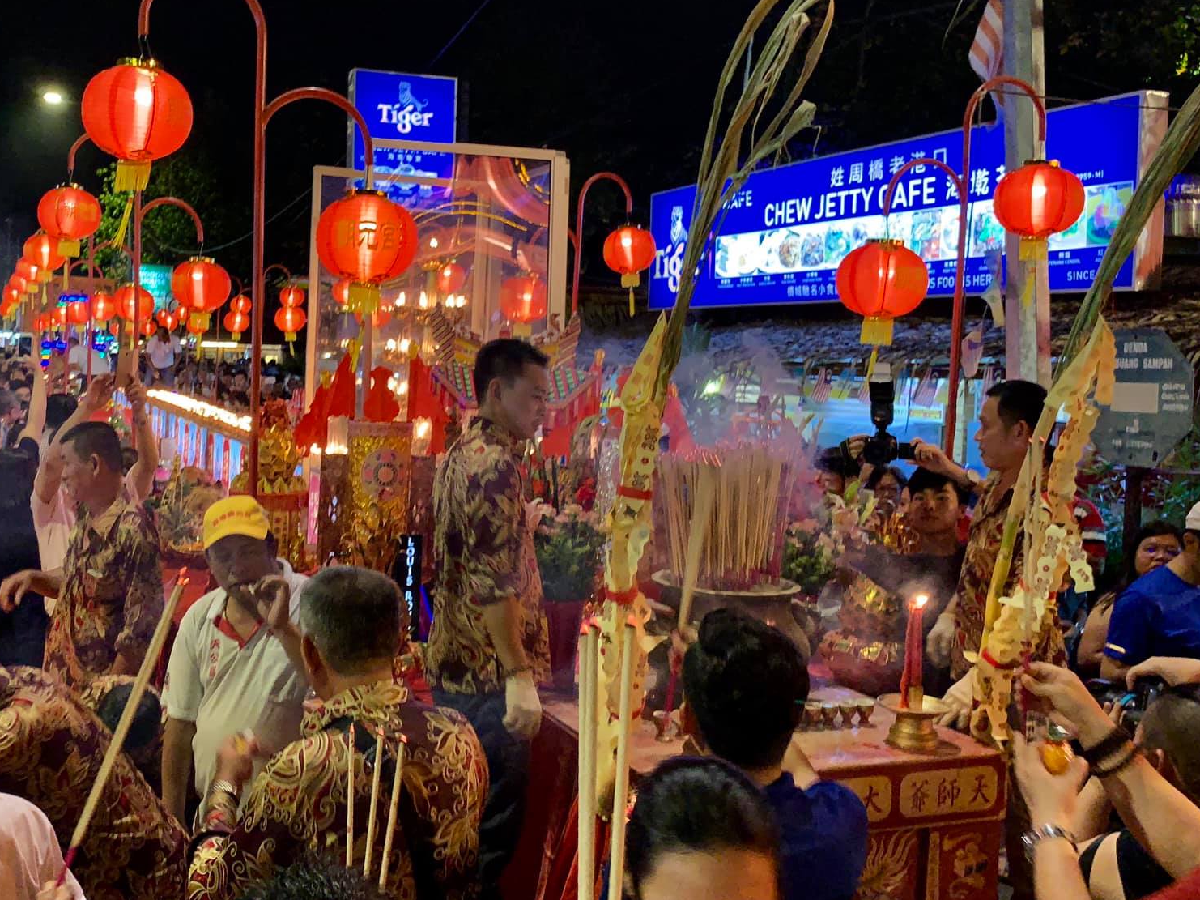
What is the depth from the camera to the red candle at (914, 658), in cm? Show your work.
Edges: (917, 592), (910, 710)
Actual span across the line of sight: about 31.0 cm
Apparent span = sqrt((917 - 910)^2 + (710 - 592)^2) = 118 px
Focal length: about 1170 px
Distance = focal length * actual span / apparent span = 1170 * 31.0 / 118 = 307.4 cm
